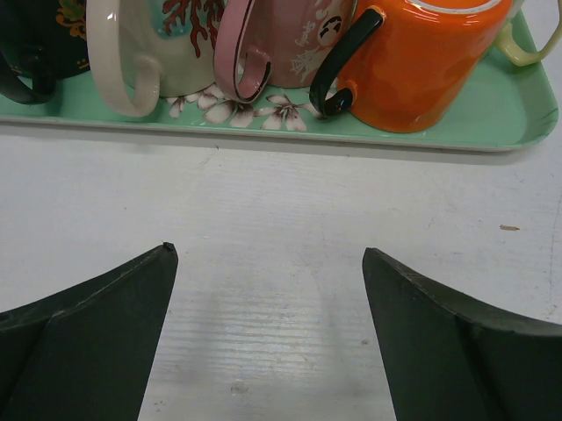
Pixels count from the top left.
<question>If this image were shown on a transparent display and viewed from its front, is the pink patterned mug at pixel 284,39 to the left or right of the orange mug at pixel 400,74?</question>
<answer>Left</answer>
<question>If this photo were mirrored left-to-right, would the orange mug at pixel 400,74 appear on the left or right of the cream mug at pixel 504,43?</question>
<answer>Right</answer>
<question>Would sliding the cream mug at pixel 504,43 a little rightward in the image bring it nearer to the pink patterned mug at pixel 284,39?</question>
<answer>No</answer>
